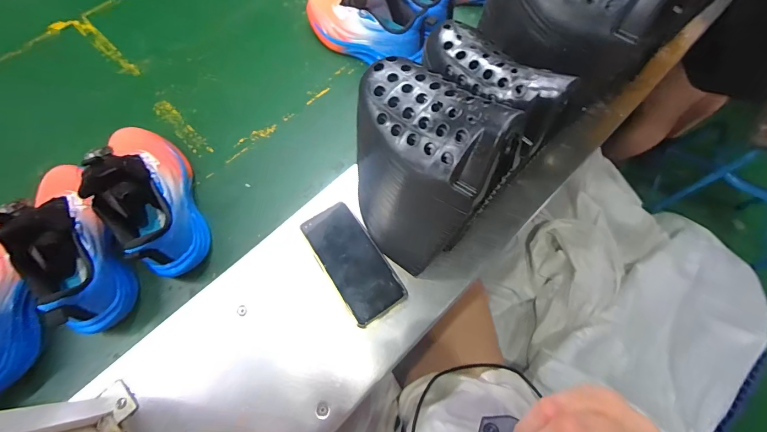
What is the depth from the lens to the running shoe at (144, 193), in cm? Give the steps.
Opposite edges: (109, 137), (204, 259)
Actual size across the view: about 19.9 cm
Size in the image = sqrt((204 - 109)^2 + (259 - 137)^2) = 155 px
Focal length: about 350 px
Depth = focal length * actual size / size in the image = 350 * 19.9 / 155 = 44.9 cm
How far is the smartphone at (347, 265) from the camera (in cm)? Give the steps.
Opposite edges: (323, 211), (385, 313)
Actual size across the view: about 15.4 cm
Size in the image = sqrt((385 - 323)^2 + (313 - 211)^2) = 119 px
Depth = focal length * actual size / size in the image = 350 * 15.4 / 119 = 45.3 cm
